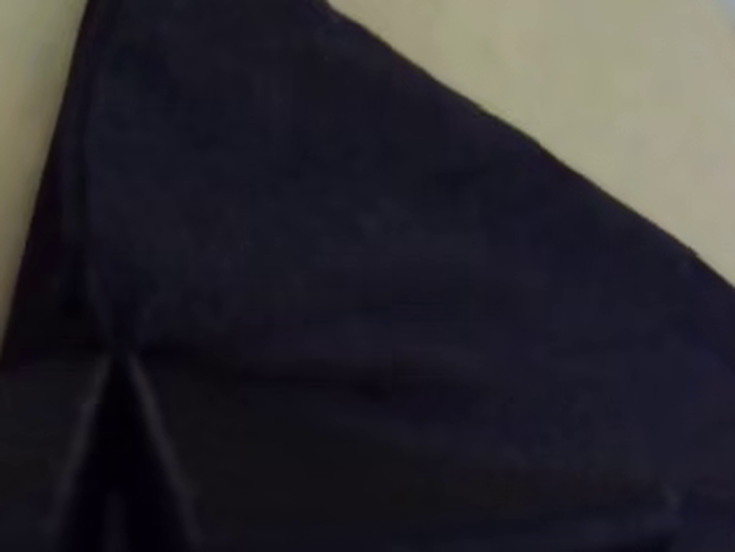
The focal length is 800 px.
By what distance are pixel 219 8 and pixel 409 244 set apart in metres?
0.081

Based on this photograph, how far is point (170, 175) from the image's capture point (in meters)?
0.178

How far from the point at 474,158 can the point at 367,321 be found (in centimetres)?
6.0

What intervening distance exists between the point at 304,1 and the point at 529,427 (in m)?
0.150

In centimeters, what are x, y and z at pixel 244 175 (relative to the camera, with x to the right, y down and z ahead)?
(-3.0, -2.4, 19.0)

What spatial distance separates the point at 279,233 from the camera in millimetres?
195

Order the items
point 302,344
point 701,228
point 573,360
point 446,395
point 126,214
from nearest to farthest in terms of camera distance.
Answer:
point 126,214, point 302,344, point 446,395, point 573,360, point 701,228

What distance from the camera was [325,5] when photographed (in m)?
0.208

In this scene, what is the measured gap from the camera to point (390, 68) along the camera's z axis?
219 mm

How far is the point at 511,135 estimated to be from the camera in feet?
0.806

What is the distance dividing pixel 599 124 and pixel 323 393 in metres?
0.171

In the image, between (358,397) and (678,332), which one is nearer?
(358,397)

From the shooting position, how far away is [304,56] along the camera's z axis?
0.202 metres

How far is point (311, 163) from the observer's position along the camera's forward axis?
0.202 meters

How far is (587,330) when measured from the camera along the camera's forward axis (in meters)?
0.275

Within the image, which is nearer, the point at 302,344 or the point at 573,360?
the point at 302,344

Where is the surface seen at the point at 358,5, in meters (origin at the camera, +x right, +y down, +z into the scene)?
(-0.001, -0.079, 0.230)

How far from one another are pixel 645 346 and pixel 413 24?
152 mm

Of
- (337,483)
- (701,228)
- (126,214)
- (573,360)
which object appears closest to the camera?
(337,483)

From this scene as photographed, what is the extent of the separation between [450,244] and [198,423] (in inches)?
6.52

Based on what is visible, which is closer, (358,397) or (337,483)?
(337,483)

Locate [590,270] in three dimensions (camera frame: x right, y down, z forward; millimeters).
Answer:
(78, 0, 272)

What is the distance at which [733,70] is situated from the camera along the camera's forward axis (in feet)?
1.400
